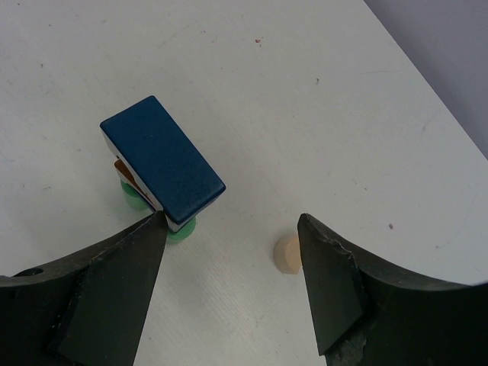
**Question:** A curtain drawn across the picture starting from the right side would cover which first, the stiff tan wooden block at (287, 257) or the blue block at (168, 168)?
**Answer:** The stiff tan wooden block

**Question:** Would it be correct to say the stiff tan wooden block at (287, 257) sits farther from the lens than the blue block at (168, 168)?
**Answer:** Yes

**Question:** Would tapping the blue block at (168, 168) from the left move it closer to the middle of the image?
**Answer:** Yes

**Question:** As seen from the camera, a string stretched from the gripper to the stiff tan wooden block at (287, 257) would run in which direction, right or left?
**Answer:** Right

